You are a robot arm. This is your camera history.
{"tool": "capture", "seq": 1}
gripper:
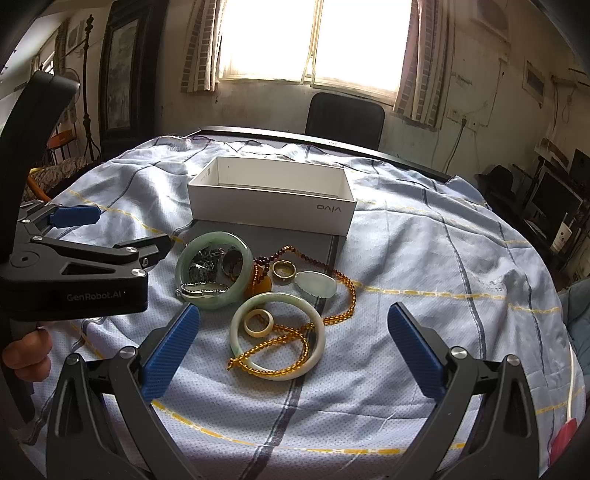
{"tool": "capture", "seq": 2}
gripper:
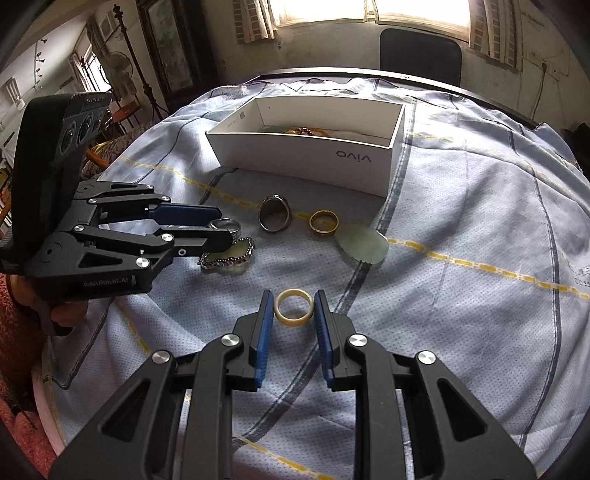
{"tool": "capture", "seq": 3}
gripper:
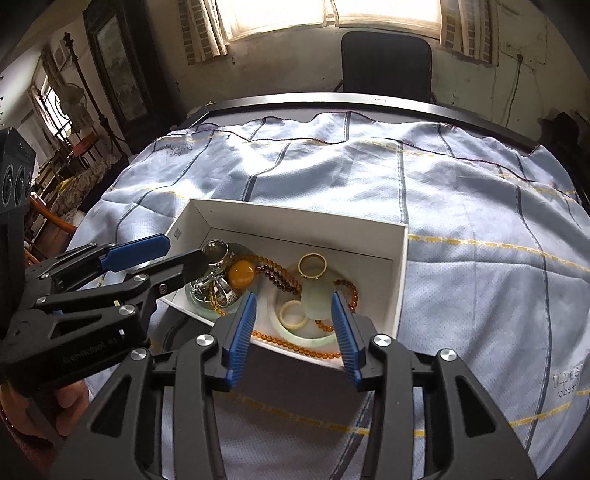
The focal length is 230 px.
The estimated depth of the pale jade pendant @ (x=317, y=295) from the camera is 16 centimeters.
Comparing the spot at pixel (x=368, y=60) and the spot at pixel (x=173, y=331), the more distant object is the spot at pixel (x=368, y=60).
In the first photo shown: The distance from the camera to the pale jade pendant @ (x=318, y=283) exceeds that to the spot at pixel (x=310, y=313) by 3 centimeters.
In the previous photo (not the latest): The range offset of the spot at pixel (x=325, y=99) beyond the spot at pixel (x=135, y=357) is 9 centimeters.
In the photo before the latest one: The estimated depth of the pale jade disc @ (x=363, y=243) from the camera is 14 centimeters.
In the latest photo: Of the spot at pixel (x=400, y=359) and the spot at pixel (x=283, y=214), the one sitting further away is the spot at pixel (x=283, y=214).
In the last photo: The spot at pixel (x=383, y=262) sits 17 centimeters from the camera.
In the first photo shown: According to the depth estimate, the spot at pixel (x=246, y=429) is 10 centimeters from the camera.
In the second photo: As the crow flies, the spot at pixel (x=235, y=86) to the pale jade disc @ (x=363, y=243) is 52 centimeters.
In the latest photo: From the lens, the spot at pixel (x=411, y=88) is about 76 centimeters away.
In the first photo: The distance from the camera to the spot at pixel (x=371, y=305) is 18 centimeters.
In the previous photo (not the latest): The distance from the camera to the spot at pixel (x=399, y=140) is 17 centimeters.
